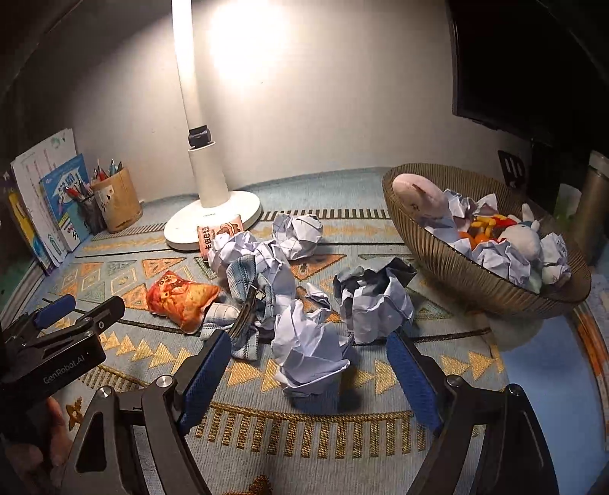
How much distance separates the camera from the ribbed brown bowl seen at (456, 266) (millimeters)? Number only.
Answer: 132
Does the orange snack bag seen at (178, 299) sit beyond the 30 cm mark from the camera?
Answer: no
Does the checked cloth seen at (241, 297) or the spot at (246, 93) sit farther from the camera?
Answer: spot at (246, 93)
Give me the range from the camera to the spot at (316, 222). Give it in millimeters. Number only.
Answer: 244
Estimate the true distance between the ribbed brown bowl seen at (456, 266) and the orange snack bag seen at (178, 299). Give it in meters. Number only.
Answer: 0.226
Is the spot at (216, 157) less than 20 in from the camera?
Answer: yes
